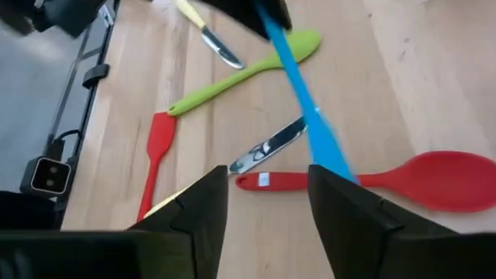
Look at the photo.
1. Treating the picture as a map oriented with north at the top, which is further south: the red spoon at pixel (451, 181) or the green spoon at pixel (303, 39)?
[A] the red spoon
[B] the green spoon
A
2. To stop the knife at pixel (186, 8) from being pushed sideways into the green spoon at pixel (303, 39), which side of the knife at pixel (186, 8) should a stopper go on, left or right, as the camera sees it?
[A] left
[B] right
B
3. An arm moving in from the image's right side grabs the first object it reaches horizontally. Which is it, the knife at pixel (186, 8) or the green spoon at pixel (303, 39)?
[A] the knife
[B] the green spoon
B
